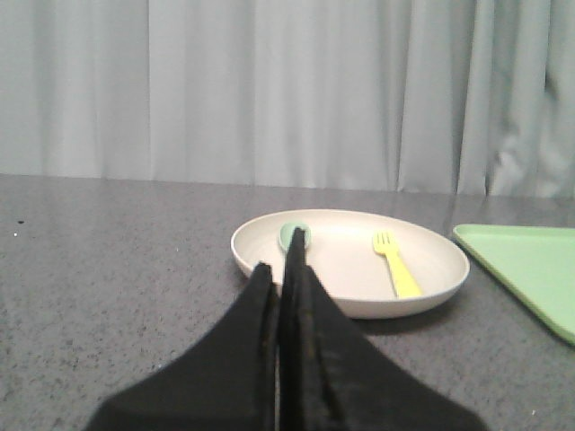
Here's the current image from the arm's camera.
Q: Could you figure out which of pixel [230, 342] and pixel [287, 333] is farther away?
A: pixel [287, 333]
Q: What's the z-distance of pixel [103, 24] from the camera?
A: 715 mm
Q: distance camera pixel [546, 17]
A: 737 mm
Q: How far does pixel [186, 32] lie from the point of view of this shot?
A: 722 mm
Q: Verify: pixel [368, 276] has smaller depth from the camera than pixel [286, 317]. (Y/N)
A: N
